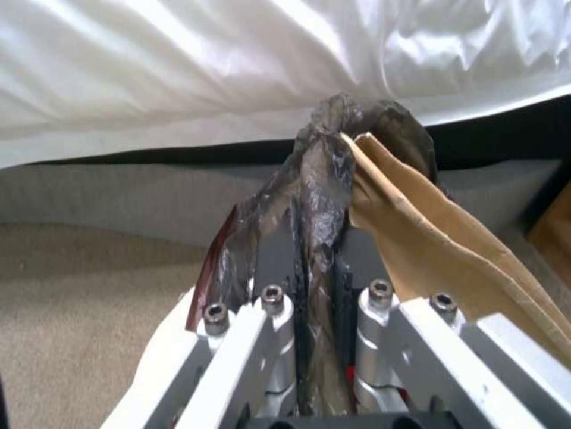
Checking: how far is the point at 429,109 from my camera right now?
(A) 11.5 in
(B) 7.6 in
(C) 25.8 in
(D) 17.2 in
D

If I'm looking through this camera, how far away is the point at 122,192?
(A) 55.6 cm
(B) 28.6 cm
A

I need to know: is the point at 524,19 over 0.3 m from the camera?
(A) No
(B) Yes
B

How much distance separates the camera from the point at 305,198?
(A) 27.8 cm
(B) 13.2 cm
B

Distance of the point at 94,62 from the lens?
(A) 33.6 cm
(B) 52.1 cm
A

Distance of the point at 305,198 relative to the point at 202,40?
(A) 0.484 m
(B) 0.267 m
B

